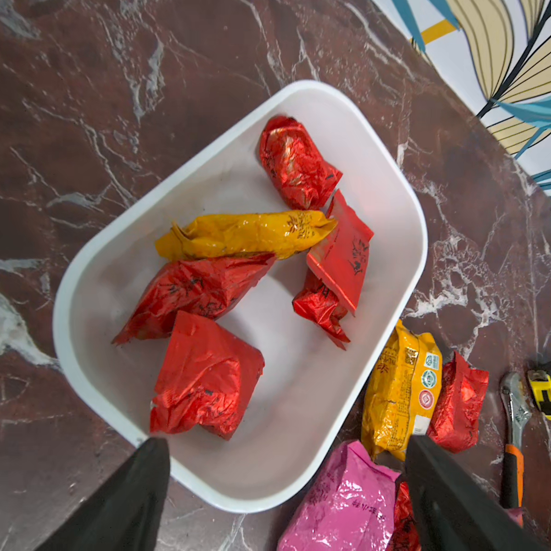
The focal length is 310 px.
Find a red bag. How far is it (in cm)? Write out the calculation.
Position in the image: (206, 285)
Endpoints: (134, 311), (274, 262)
Size in the image = sqrt((274 - 134)**2 + (311 - 262)**2) = 148 px
Physical size ~ 8.3 cm
Distance = focal length * physical size / size in the image = 310 * 8.3 / 148 = 17.4 cm
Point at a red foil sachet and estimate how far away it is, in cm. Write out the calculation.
Position in the image: (304, 177)
Endpoints: (273, 182), (316, 147)
Size in the image = sqrt((316 - 273)**2 + (182 - 147)**2) = 55 px
Physical size ~ 4.2 cm
Distance = focal length * physical size / size in the image = 310 * 4.2 / 55 = 23.7 cm
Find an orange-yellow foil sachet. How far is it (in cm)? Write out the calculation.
Position in the image: (283, 234)
Endpoints: (156, 241), (329, 232)
Size in the image = sqrt((329 - 156)**2 + (241 - 232)**2) = 173 px
Physical size ~ 11.5 cm
Distance = focal length * physical size / size in the image = 310 * 11.5 / 173 = 20.6 cm
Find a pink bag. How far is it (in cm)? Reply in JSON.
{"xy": [344, 517], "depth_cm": 21.1}
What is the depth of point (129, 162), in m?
0.213
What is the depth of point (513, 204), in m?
0.473
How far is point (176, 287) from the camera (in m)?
0.163
